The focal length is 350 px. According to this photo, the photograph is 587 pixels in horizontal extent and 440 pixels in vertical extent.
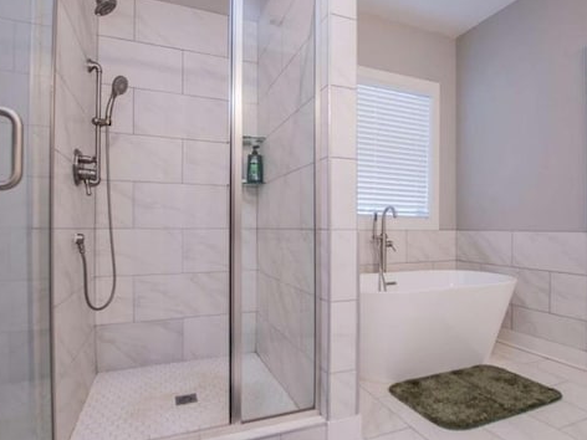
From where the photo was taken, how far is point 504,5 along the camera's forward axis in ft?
9.18

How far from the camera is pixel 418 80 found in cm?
310

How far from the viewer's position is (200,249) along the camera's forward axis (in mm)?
2400

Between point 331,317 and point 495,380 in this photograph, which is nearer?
point 331,317

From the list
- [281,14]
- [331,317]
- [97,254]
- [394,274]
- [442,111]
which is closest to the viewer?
[331,317]

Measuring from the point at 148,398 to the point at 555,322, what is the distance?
2.67 meters

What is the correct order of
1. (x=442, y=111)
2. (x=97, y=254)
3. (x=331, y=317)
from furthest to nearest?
(x=442, y=111)
(x=97, y=254)
(x=331, y=317)

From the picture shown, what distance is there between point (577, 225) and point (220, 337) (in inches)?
100

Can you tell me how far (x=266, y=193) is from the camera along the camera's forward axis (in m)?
1.99

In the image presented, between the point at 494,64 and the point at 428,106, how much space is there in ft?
1.91

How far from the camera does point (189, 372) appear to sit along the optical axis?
2.16 metres

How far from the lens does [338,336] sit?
147 cm

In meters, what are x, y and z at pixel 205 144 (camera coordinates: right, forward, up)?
(-0.60, 2.43, 0.52)

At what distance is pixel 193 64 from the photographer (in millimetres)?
2424

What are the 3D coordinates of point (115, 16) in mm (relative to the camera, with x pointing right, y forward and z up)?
(-1133, 2271, 1290)

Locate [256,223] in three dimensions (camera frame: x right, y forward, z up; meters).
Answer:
(-0.21, 1.97, -0.02)

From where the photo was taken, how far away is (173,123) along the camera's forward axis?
2360mm

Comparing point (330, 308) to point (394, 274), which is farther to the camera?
point (394, 274)

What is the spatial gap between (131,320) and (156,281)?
0.28 metres

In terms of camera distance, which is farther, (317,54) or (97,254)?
(97,254)

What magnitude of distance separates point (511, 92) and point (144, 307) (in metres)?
3.17

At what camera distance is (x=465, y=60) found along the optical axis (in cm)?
317

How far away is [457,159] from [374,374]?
216 cm
